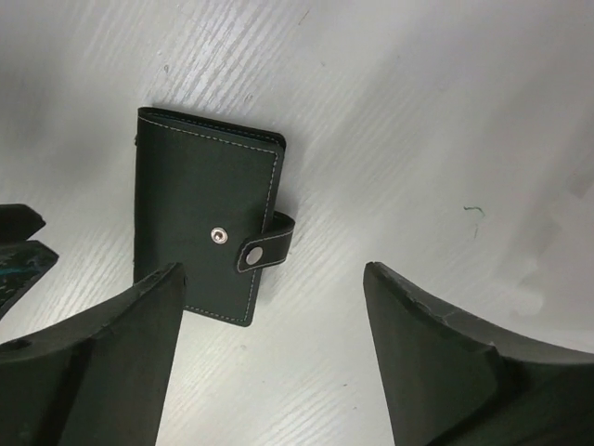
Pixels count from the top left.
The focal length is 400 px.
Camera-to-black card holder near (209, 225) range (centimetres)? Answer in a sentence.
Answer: The camera depth at the black card holder is 20 cm.
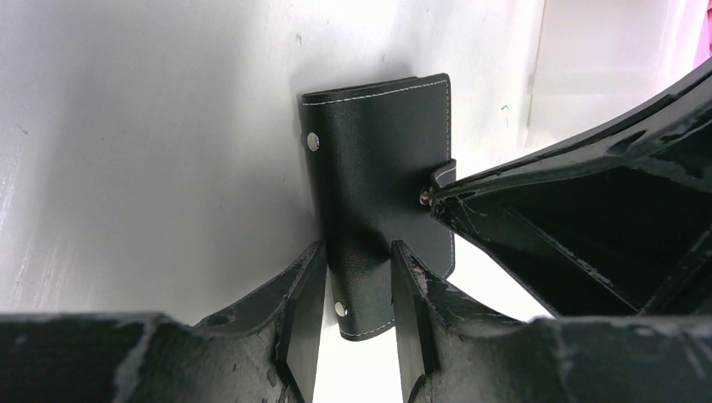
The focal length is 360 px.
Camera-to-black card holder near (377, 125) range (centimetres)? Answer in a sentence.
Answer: The camera depth at the black card holder is 14 cm.
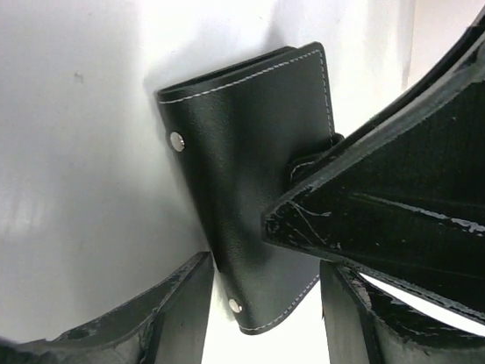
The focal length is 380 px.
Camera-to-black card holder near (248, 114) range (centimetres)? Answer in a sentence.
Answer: The camera depth at the black card holder is 13 cm.
